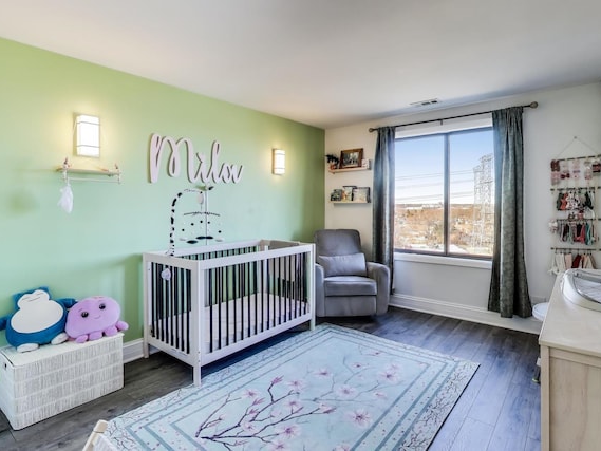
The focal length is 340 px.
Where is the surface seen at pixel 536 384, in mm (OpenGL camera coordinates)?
(1633, -1105, -2285)

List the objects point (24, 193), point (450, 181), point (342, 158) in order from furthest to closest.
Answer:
point (342, 158)
point (450, 181)
point (24, 193)

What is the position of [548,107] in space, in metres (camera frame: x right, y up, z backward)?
(2.34, 1.11, -3.10)

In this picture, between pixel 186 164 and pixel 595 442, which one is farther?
pixel 186 164

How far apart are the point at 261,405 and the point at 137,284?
1492 millimetres

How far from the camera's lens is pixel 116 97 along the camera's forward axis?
2700mm

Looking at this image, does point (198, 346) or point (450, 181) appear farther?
point (450, 181)

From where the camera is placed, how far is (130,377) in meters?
2.52

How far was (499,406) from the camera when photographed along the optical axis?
208 cm

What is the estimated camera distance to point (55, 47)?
2.31 meters

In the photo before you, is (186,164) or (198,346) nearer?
(198,346)

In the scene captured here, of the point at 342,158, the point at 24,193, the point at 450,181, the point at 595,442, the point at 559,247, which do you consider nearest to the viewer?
the point at 595,442

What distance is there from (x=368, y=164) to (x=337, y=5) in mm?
2643

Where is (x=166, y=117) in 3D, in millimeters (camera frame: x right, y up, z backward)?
(-1175, 947, -3001)

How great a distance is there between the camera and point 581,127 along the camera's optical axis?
2.95 meters

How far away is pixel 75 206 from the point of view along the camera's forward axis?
2507mm

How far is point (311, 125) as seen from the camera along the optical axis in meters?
4.48

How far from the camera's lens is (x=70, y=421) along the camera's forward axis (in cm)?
201

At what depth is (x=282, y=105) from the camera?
3.59m

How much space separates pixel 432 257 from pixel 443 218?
472 mm

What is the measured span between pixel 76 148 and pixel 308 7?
1897mm

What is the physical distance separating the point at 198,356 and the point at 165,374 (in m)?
0.42

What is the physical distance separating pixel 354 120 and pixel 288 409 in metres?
3.35
